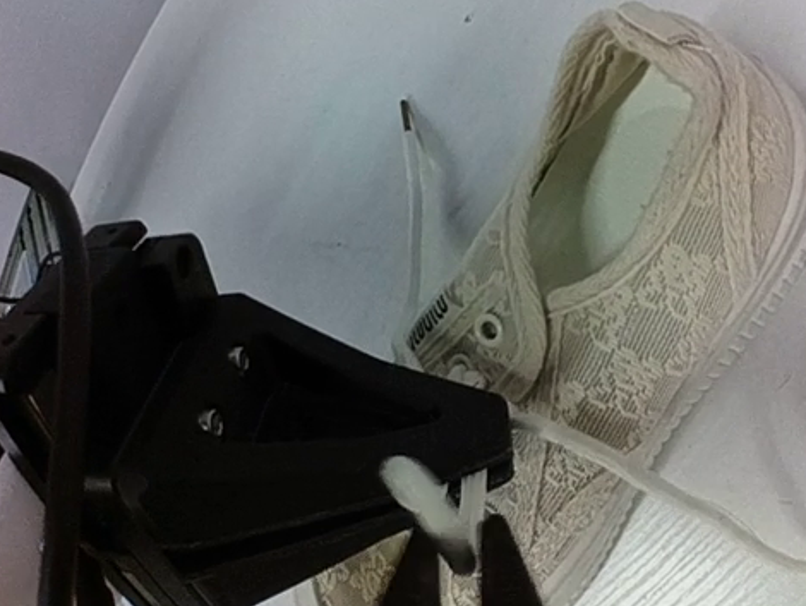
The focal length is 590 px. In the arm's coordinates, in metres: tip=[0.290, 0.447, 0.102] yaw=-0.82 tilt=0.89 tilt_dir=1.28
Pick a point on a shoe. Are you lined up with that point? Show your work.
Shoe: at (659, 220)
Spot straight below the gripper: (475, 532)
Gap right in the picture ≈ 0.029 m
Gap up in the picture ≈ 0.059 m
Picture right, in the arm's axes = (cos(yaw), sin(yaw)) = (cos(-0.82), sin(-0.82)) = (0.682, -0.731)
Picture up, in the arm's axes = (-sin(yaw), cos(yaw)) = (0.731, 0.682)
Move = gap right × picture right + gap up × picture up = 0.029 × (0.682, -0.731) + 0.059 × (0.731, 0.682) = (0.063, 0.019) m
Goal = tip + move = (0.290, 0.447) + (0.063, 0.019) = (0.353, 0.466) m
Distance to move = √(0.063² + 0.019²) = 0.066 m
Lined up (within 0.02 m)? 0.066 ≥ 0.02, so no
